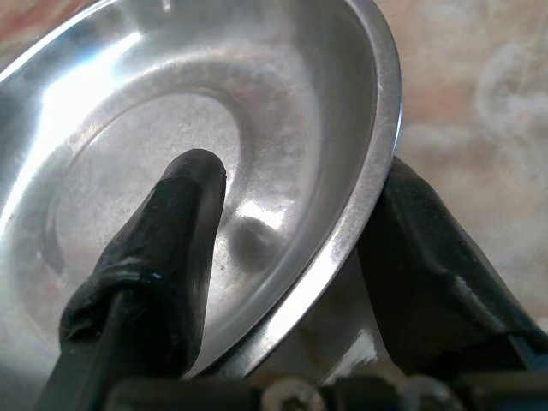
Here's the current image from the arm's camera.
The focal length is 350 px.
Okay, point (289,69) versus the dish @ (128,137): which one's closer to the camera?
point (289,69)
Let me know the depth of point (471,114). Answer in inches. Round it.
5 inches
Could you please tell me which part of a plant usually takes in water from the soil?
The roots
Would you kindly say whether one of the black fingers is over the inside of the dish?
Yes, the left one is.
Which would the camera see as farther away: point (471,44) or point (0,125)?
point (0,125)
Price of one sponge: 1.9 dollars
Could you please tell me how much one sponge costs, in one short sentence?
One sponge costs 1.9 dollars.
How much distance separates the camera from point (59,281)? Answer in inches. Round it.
5 inches
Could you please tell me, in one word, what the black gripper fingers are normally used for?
Grasping
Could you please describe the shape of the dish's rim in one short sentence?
The rim is rounded and curved.
